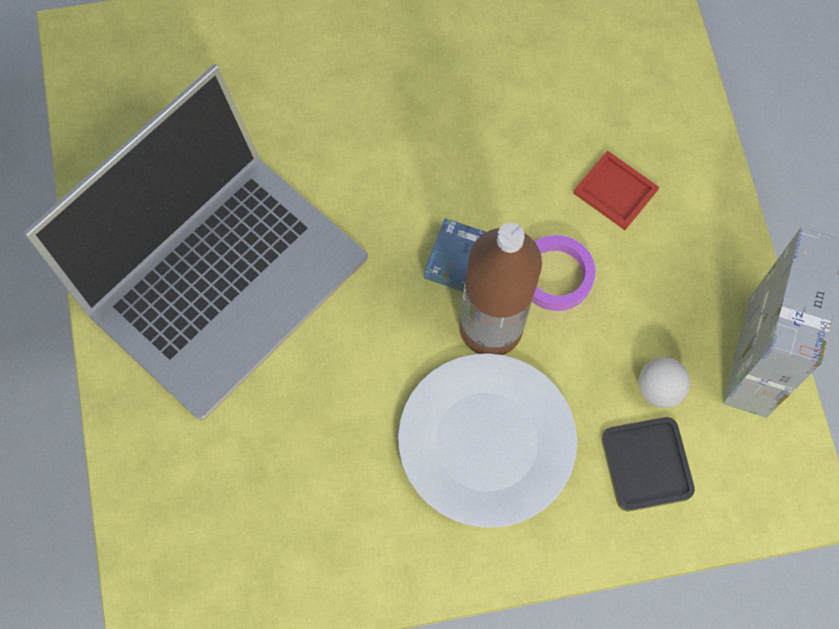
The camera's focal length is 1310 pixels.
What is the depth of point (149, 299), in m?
1.776
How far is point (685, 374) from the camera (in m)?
1.709
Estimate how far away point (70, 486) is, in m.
2.625
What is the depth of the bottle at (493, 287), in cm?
159.1
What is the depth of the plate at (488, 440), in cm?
171.0
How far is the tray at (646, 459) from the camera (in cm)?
170.6
